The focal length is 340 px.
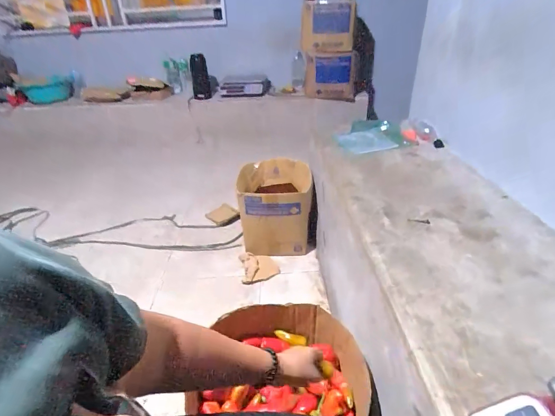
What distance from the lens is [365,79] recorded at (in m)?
2.58

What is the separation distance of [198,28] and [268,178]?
1.62 metres

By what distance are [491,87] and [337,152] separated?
677 mm

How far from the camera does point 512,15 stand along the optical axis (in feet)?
3.58

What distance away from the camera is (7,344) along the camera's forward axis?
160 millimetres

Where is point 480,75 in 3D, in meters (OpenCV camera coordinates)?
(0.812, -0.529, 1.356)

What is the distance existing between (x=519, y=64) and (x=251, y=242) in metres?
1.27

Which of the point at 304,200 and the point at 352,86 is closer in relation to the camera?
the point at 304,200

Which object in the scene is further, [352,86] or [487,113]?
[352,86]

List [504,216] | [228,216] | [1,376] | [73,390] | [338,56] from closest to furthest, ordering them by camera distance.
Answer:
[1,376]
[73,390]
[504,216]
[228,216]
[338,56]

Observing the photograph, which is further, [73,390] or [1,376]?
[73,390]

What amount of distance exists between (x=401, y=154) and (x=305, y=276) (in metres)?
0.60

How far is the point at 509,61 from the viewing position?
1.26m

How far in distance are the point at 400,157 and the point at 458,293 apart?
0.68 metres

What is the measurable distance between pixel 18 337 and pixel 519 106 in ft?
5.81

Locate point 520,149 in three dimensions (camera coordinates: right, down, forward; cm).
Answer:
(112.4, -27.1, 157.0)

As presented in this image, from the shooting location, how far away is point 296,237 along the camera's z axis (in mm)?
1478

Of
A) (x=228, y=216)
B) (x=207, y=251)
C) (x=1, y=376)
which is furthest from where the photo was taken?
(x=228, y=216)

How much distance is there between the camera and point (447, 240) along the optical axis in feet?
2.63

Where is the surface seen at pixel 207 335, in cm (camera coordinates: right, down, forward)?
(-9.1, 16.6, 44.0)

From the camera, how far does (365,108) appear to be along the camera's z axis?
8.950 ft

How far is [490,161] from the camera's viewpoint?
5.474ft

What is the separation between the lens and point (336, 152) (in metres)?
1.47
